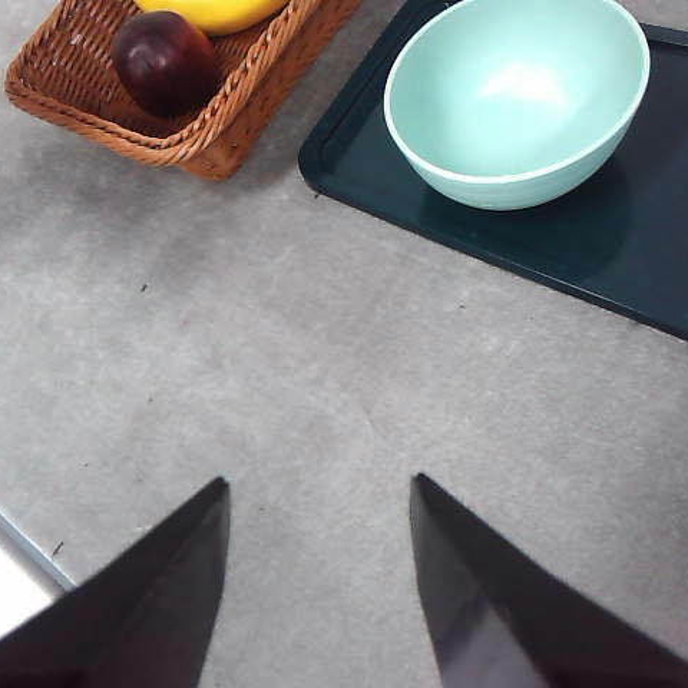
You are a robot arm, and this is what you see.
In this camera frame, the fingers aim at the basket at column 89, row 89 once they move up.
Depth-wise, along the approach, the plum at column 165, row 62 lies in front of the fingers by 0.337 m.
For the TCP to aim directly at the plum at column 165, row 62, the required in-plane correction is 0.095 m left and 0.088 m up.
From where the picture was taken, the basket at column 89, row 89 is about 0.467 m away.
